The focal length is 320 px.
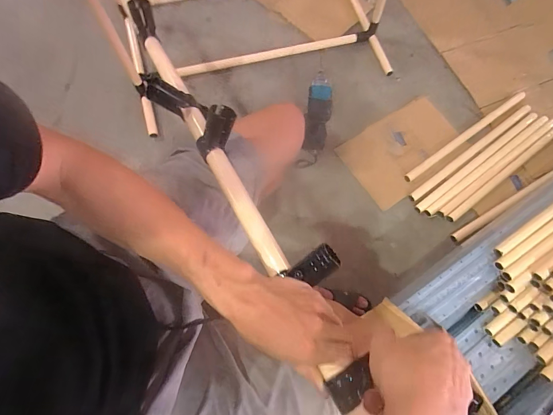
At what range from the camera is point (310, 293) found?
1.048ft

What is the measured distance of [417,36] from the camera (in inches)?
45.99

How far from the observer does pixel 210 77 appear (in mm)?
1078

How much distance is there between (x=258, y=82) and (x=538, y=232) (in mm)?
928

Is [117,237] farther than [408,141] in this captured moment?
No

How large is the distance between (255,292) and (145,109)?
0.911 m

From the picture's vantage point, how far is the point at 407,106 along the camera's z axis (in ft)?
3.587

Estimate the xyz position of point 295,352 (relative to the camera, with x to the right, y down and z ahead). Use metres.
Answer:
(0.018, 0.130, 0.287)

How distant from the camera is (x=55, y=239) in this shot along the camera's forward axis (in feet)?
1.291

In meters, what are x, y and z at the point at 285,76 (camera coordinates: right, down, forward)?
(0.032, -0.445, 1.104)

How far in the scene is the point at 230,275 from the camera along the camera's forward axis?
320mm

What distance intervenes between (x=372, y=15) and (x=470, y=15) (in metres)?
0.393

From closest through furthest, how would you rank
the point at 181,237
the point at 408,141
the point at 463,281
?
the point at 181,237
the point at 463,281
the point at 408,141

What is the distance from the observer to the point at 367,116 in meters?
1.140

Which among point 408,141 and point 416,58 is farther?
point 416,58

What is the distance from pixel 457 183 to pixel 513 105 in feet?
1.351

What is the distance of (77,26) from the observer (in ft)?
3.940

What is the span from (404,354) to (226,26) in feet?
4.034

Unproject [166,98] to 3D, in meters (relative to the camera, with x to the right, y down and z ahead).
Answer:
(-0.158, -0.158, 0.482)

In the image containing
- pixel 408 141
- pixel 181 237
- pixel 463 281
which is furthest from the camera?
pixel 408 141

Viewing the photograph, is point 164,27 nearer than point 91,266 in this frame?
No

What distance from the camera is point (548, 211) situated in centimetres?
80.7

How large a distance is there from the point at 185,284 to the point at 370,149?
2.645 feet
